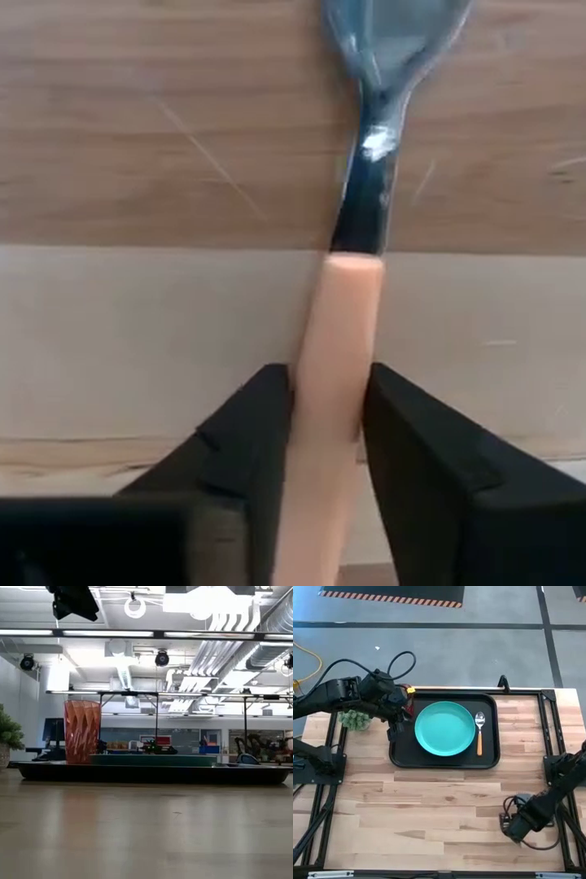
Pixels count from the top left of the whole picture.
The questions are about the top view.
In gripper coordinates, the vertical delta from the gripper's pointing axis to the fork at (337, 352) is 1 centimeter up.
